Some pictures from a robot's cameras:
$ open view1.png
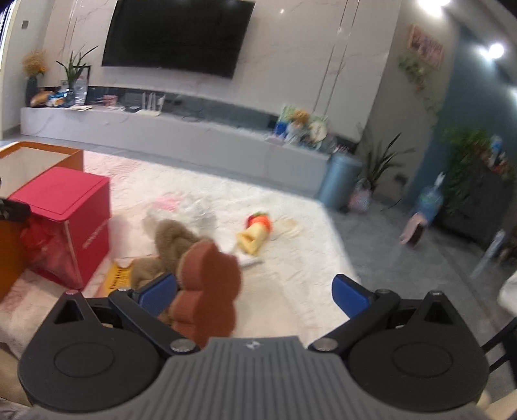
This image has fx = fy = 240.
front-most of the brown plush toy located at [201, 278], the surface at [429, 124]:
brown plush toy located at [201, 278]
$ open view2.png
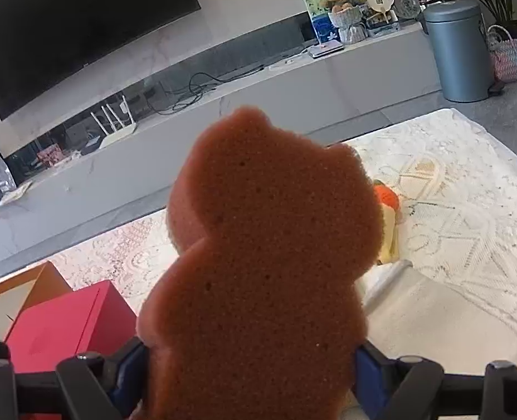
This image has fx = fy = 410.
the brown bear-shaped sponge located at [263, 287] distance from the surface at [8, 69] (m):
2.14
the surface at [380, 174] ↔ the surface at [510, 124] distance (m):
1.05
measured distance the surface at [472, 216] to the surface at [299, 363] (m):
0.36
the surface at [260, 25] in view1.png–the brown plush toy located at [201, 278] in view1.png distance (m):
1.93
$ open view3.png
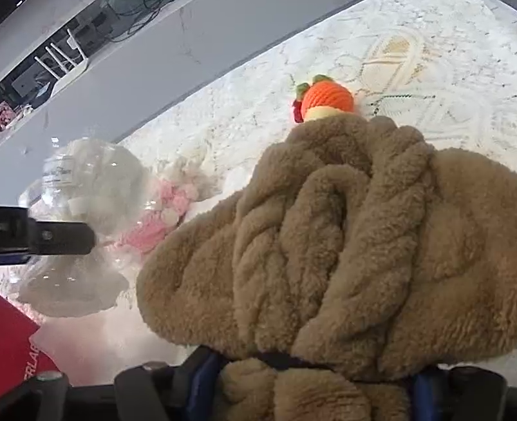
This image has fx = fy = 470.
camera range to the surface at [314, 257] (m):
0.10
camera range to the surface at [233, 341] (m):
0.10
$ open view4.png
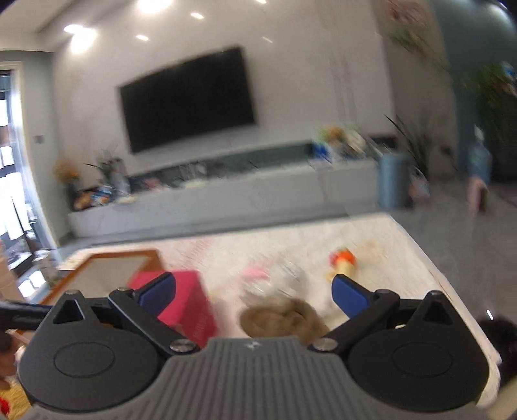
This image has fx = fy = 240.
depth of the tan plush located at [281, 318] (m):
0.29
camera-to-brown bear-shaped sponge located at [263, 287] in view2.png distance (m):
0.10
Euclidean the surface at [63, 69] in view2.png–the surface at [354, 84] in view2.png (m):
1.32
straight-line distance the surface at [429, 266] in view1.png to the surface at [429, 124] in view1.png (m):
1.37
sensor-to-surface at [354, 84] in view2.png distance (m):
1.67
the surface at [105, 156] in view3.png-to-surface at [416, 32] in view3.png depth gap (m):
0.13
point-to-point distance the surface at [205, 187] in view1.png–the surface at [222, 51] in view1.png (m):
1.43
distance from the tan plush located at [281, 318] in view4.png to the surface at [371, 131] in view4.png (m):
1.92
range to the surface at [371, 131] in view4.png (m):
1.75
